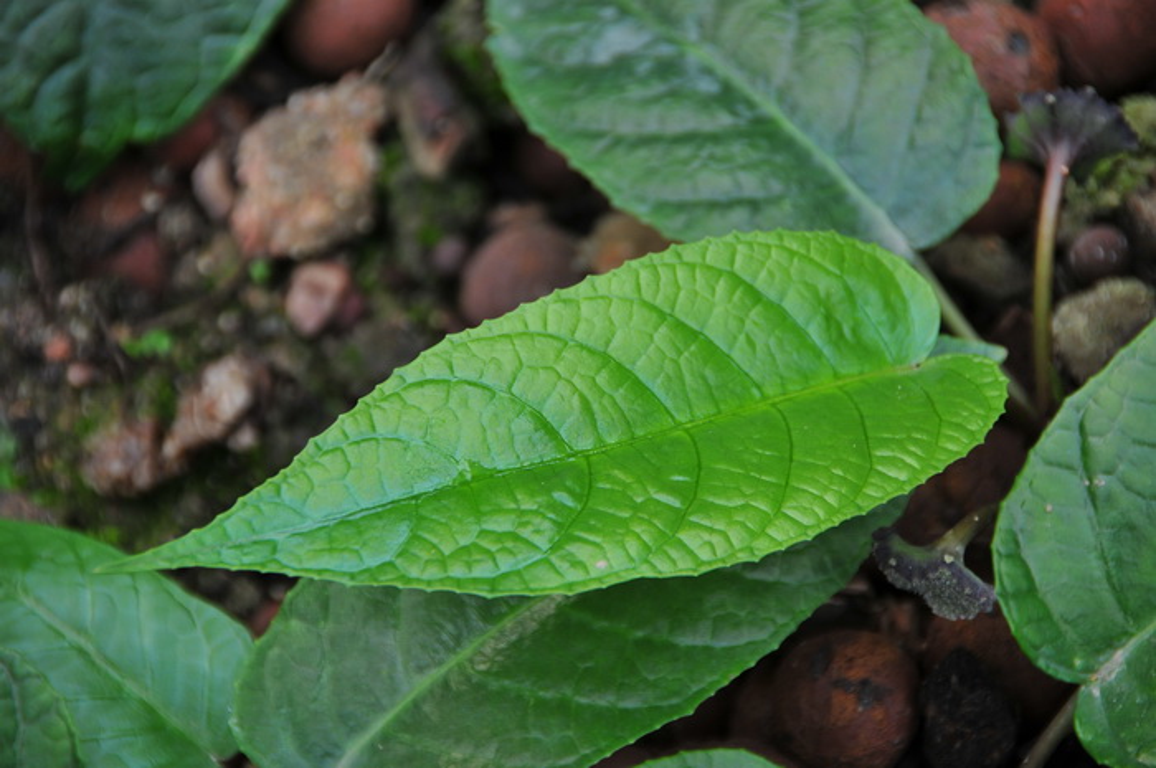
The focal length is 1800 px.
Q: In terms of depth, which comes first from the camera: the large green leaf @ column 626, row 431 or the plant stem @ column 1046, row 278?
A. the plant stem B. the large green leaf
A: B
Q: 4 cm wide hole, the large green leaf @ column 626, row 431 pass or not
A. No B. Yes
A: B
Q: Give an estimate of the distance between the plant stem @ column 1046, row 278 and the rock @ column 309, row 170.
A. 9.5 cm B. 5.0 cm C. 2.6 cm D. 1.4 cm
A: A
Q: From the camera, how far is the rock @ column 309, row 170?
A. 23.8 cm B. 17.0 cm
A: A
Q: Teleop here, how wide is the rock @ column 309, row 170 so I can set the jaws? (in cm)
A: 2.0 cm.
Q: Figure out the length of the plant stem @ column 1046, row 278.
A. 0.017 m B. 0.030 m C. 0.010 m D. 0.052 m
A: B
